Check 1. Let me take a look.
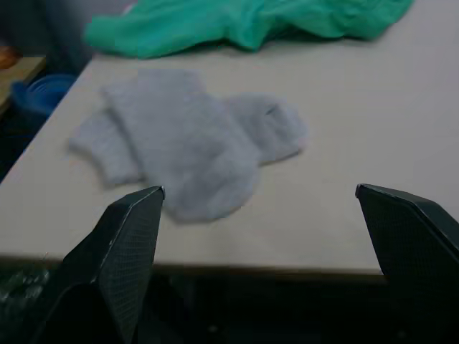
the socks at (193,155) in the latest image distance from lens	7.9 in
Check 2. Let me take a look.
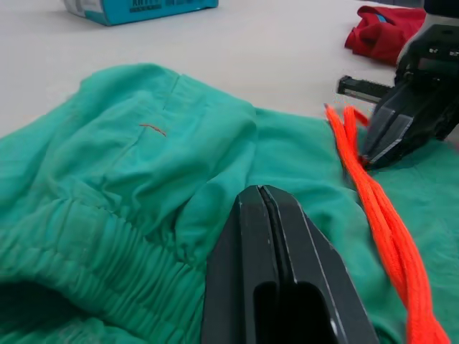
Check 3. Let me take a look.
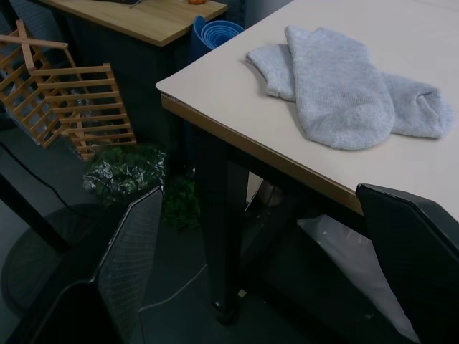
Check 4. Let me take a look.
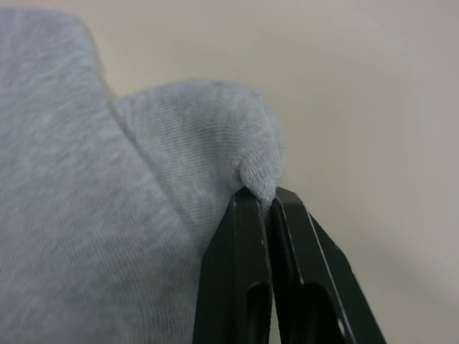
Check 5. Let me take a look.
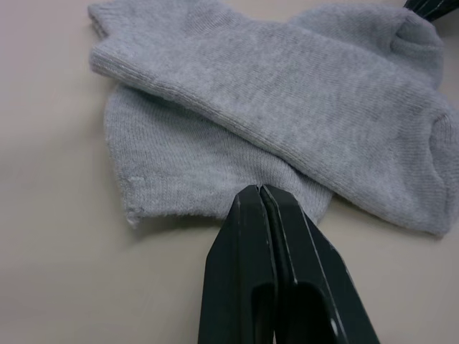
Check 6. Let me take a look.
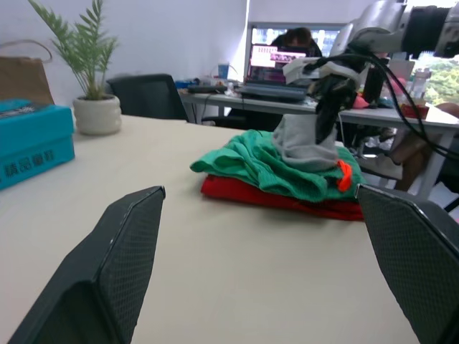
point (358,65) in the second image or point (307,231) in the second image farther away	point (358,65) in the second image
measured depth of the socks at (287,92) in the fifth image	4.4 in
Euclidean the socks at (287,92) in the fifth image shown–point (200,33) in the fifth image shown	1.8 in
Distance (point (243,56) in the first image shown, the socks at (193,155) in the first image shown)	6.9 in
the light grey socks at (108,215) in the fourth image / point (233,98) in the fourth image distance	2.0 in
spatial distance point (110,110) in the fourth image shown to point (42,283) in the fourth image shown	2.1 in
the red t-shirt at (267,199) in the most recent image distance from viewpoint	15.0 in
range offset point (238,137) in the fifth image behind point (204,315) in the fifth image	2.0 in
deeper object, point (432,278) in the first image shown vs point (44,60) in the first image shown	point (44,60) in the first image shown
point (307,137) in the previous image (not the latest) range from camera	4.1 in
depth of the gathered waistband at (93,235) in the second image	2.8 in
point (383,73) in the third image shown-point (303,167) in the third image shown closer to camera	point (303,167) in the third image shown
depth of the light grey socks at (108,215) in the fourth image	3.1 in
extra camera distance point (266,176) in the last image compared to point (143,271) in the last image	11.4 in
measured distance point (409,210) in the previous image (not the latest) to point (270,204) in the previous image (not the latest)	2.5 in
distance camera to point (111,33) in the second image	13.4 in
